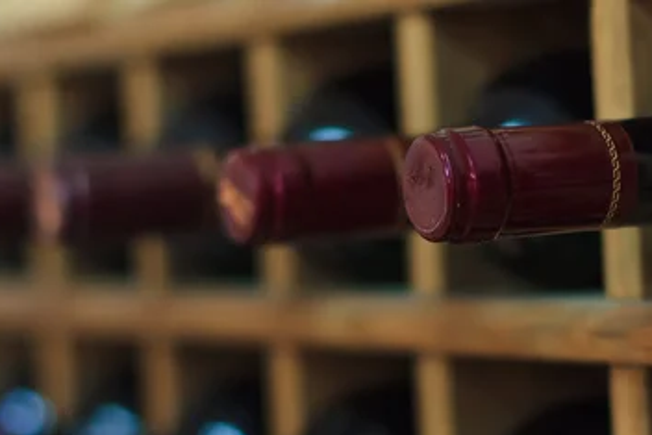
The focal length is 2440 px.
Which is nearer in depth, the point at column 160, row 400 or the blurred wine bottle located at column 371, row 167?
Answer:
The blurred wine bottle located at column 371, row 167.
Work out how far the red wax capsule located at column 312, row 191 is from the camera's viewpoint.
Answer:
73.1 centimetres.
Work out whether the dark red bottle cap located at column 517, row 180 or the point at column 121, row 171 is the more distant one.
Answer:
The point at column 121, row 171.
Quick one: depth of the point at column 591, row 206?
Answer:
67.7 centimetres.
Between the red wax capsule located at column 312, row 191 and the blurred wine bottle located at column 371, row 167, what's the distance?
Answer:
2.1 centimetres.
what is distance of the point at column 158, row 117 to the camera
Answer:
93.2 centimetres.
